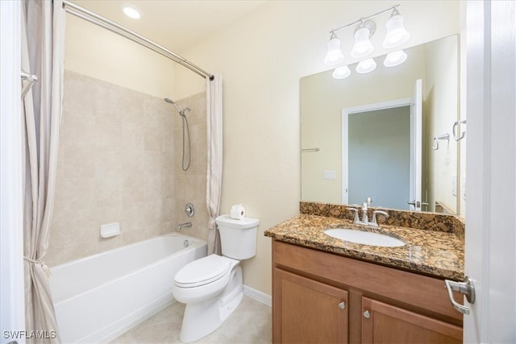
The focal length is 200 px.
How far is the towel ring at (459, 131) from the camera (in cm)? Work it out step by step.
Endpoints: (459, 120), (458, 141)
Physical span: about 11.8 cm
Span in the image = sqrt((459 - 458)^2 + (141 - 120)^2) = 21 px
Distance = focal length * physical span / span in the image = 200 * 11.8 / 21 = 112.4 cm
